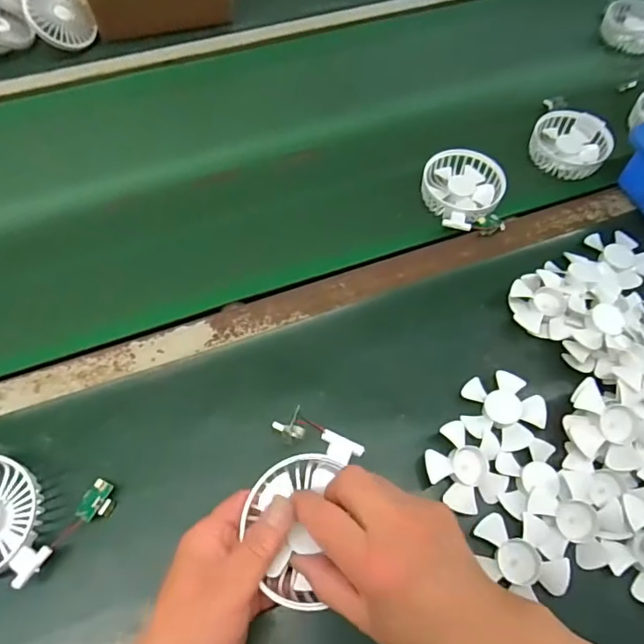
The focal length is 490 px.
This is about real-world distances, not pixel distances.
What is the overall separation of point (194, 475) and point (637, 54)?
0.84 metres

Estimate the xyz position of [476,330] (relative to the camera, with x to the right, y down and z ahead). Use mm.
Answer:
(151, 8, 478)

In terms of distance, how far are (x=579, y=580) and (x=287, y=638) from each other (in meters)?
0.23

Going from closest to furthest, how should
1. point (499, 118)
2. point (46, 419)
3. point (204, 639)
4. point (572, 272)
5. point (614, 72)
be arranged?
point (204, 639) < point (46, 419) < point (572, 272) < point (499, 118) < point (614, 72)

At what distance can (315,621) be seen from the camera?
0.36 meters

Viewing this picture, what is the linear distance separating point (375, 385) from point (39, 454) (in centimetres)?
29.2

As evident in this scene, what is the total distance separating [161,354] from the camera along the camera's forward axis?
460 millimetres

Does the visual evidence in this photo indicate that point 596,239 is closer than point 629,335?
No

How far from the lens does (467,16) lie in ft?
2.35

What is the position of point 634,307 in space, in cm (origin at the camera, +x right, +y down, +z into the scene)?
(30.3, -1.4, 47.6)

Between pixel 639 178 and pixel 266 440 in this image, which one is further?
pixel 639 178

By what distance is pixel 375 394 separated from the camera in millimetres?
450

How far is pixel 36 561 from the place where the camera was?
355 mm

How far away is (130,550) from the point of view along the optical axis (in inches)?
15.27

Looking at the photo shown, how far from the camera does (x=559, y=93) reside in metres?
0.67

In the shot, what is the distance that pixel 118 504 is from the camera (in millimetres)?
401

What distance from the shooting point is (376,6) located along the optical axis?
0.73 metres

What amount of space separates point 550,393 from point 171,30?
695mm

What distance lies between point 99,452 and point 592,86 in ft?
2.50

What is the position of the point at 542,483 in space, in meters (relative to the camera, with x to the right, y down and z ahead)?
(0.181, 0.133, 0.403)

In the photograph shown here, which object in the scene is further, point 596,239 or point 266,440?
point 596,239

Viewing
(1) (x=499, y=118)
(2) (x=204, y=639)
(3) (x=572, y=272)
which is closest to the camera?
(2) (x=204, y=639)

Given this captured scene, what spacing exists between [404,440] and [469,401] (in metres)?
0.07
